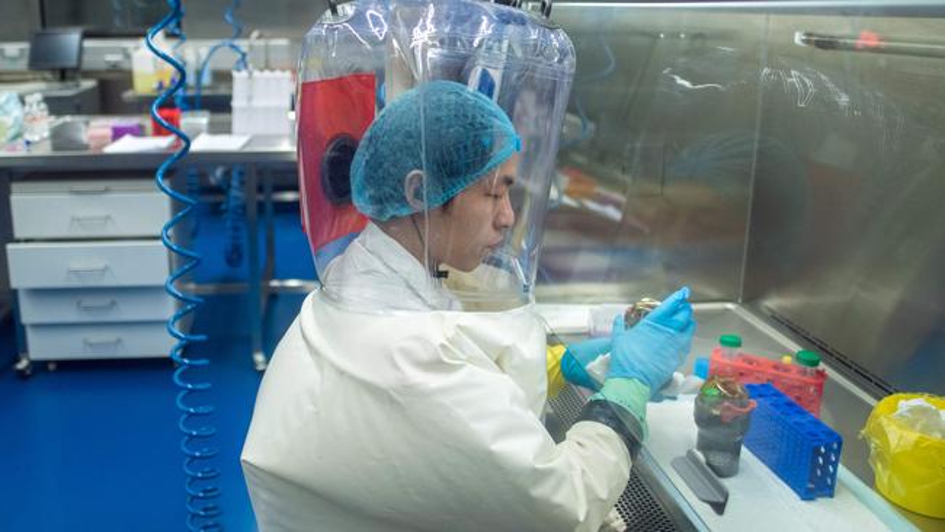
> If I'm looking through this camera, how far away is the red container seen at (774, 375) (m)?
approx. 2.049 meters
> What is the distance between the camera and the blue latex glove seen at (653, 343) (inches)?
approx. 72.6 inches
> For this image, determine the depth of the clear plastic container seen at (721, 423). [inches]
approx. 73.6 inches
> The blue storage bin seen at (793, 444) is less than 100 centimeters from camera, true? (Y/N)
N
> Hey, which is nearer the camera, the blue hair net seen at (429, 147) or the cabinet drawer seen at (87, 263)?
the blue hair net
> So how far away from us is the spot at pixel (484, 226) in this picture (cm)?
approx. 170.8 centimeters
